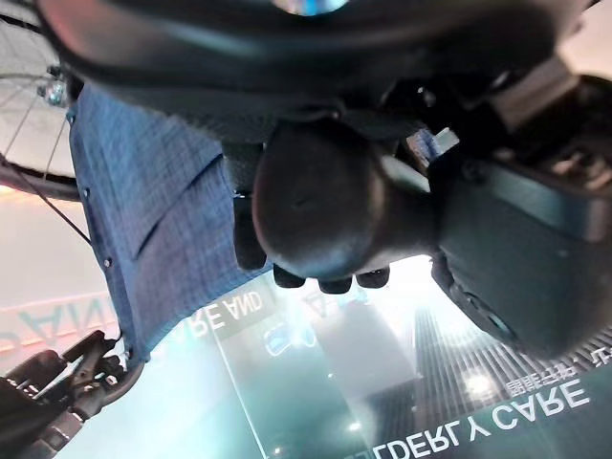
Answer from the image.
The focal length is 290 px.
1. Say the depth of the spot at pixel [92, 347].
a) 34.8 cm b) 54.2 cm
a) 34.8 cm
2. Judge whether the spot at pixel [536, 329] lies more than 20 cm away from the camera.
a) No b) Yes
a) No
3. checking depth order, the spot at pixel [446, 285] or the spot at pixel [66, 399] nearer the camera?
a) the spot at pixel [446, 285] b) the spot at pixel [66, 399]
a) the spot at pixel [446, 285]
